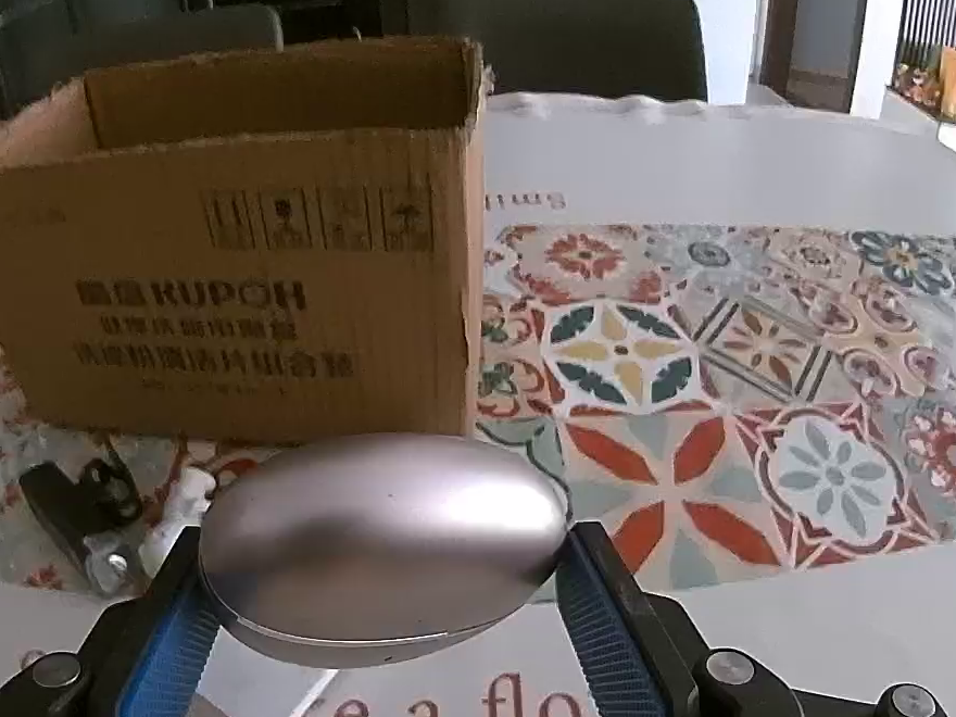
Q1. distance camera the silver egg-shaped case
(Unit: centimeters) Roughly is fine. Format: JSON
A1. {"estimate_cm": 9}

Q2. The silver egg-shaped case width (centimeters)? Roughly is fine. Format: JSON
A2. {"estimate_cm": 3}

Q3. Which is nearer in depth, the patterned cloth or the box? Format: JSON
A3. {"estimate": "box"}

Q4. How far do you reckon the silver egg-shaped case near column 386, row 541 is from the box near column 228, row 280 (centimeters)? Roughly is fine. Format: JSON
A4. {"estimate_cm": 18}

